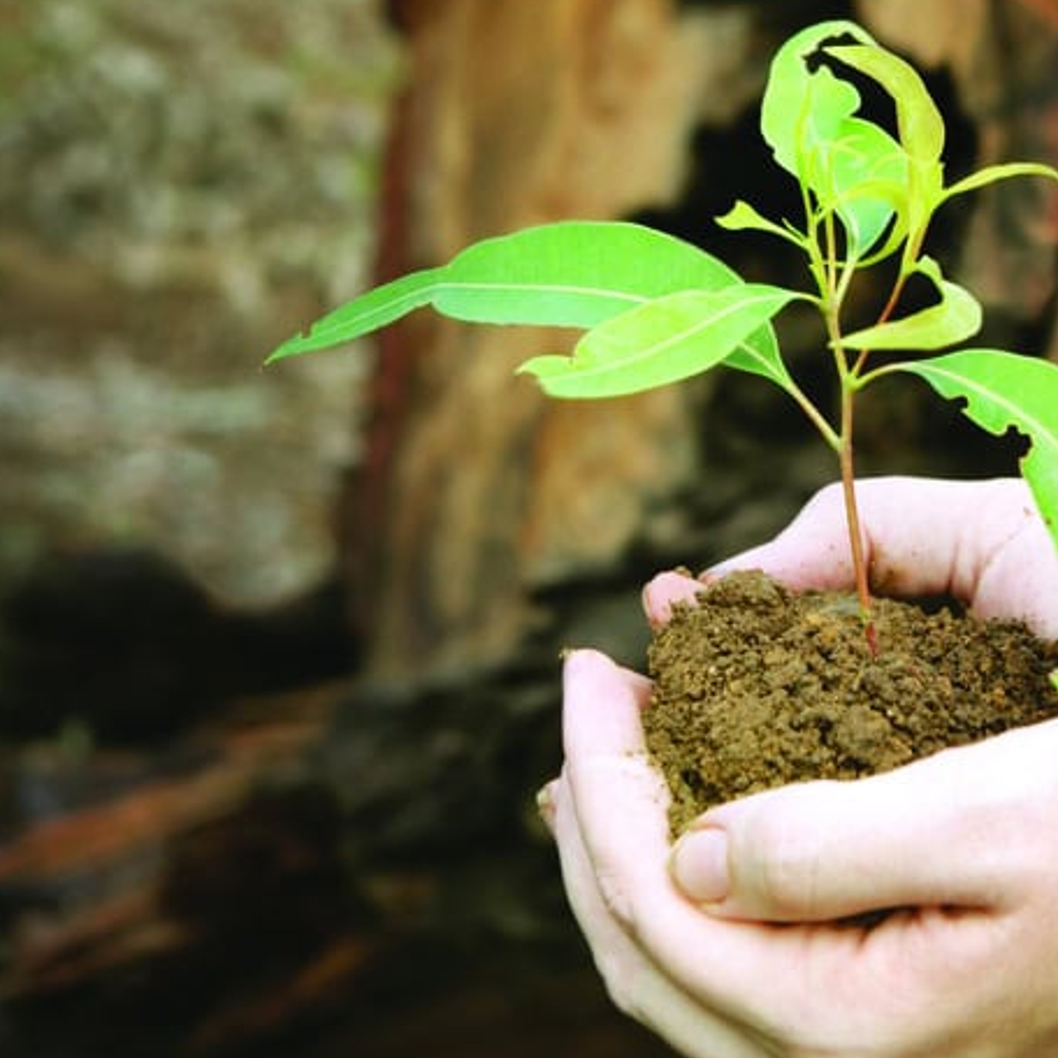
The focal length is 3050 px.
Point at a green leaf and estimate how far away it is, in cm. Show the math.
Position in the image: (546, 284)
Edges: (272, 353), (736, 274)
Size in the image = √((736 - 272)² + (353 - 274)²) = 471 px
True size ≈ 9.2 cm
Depth = focal length × true size / size in the image = 3050 × 9.2 / 471 = 59.6 cm
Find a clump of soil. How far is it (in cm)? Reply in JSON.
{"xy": [829, 687], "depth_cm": 60.4}
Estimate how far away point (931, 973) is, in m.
0.571
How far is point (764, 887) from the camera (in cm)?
56.7
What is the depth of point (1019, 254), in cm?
79.1
